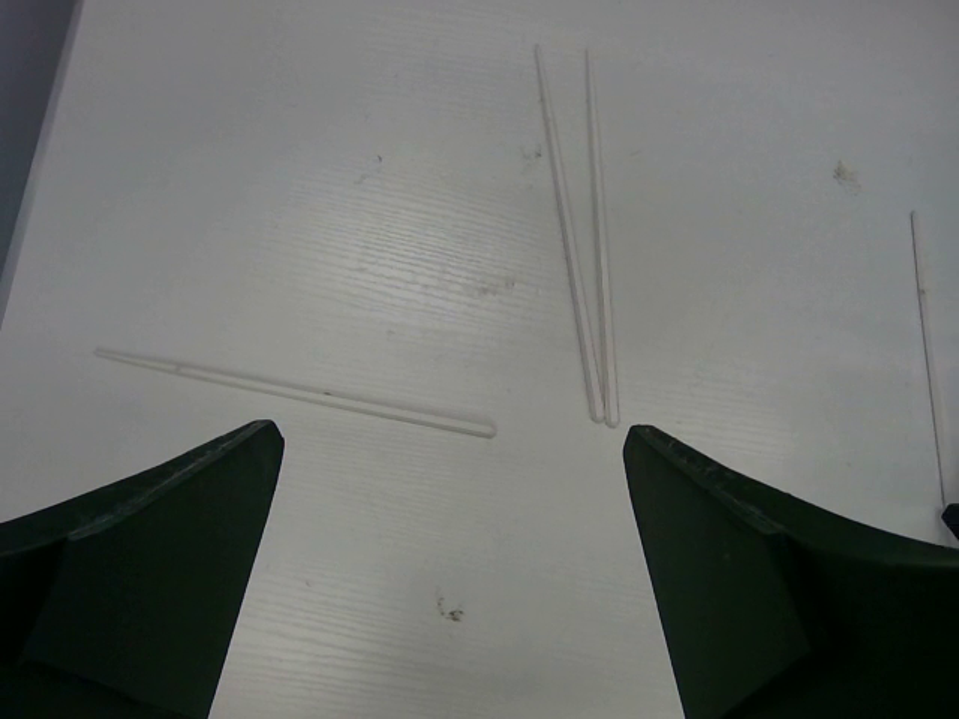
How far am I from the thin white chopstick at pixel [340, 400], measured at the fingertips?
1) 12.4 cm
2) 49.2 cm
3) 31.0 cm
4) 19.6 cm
4
